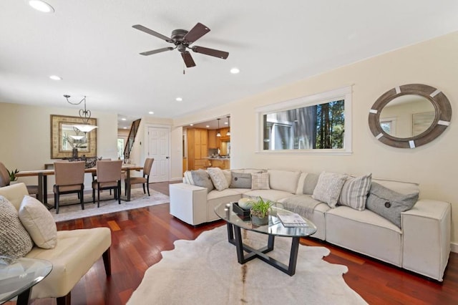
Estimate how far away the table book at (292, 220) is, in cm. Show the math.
Edges: (277, 213), (307, 225)
Real size ≈ 32.4 cm
Size in the image = √((307 - 277)² + (225 - 213)²) = 32 px
Focal length ≈ 210 px
Depth = focal length · real size / size in the image = 210 · 32.4 / 32 = 212.6 cm
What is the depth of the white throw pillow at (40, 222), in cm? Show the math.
Edges: (23, 197), (54, 247)
Real size ≈ 42.9 cm
Size in the image = √((54 - 23)² + (247 - 197)²) = 59 px
Depth = focal length · real size / size in the image = 210 · 42.9 / 59 = 152.7 cm
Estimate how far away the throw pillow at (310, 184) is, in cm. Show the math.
Edges: (313, 173), (306, 194)
Real size ≈ 36.3 cm
Size in the image = √((313 - 306)² + (194 - 173)²) = 22 px
Depth = focal length · real size / size in the image = 210 · 36.3 / 22 = 346.5 cm
